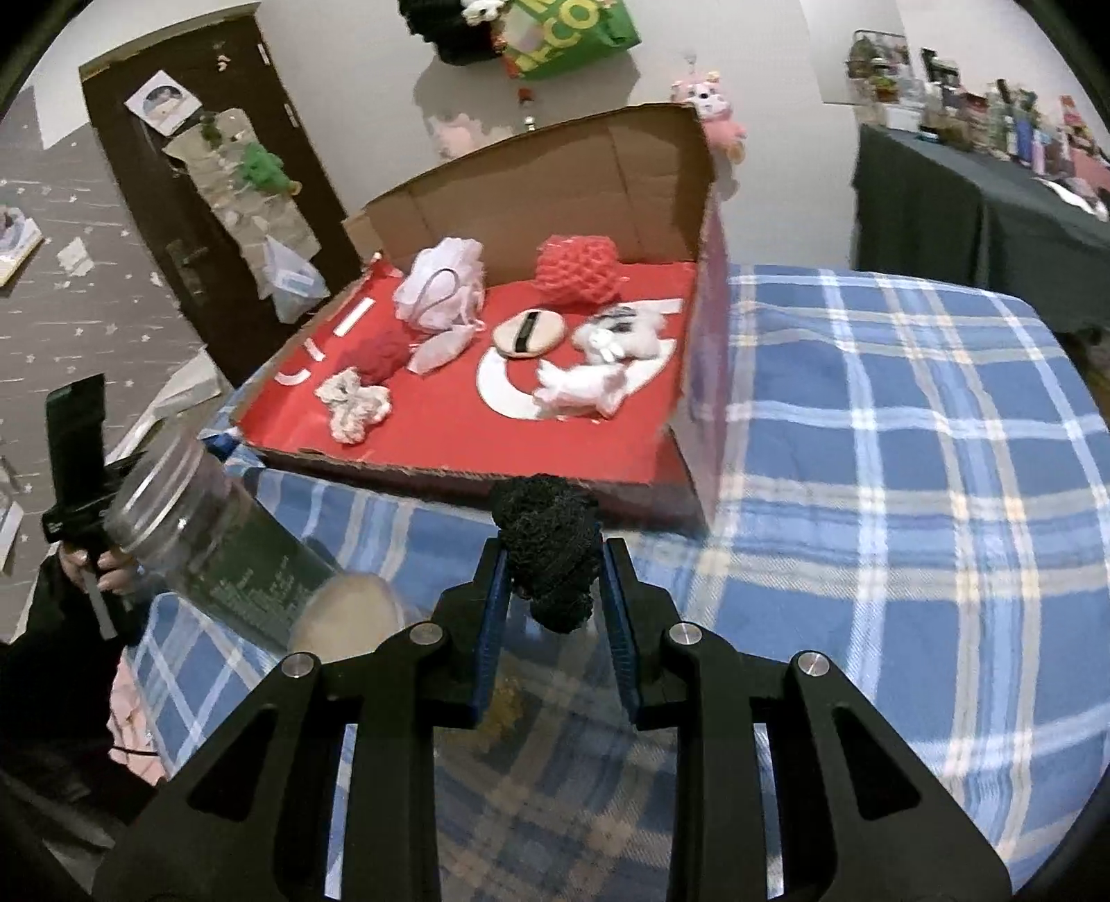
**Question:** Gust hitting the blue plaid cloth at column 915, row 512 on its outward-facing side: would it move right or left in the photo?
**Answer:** Left

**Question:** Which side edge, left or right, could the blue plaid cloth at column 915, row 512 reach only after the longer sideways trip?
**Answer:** Left

